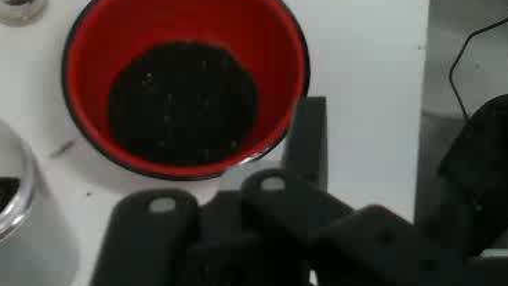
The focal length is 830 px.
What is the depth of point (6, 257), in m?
0.398
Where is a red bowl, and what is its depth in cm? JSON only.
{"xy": [191, 0], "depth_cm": 58.8}
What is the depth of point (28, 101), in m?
0.571
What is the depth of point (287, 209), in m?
0.131
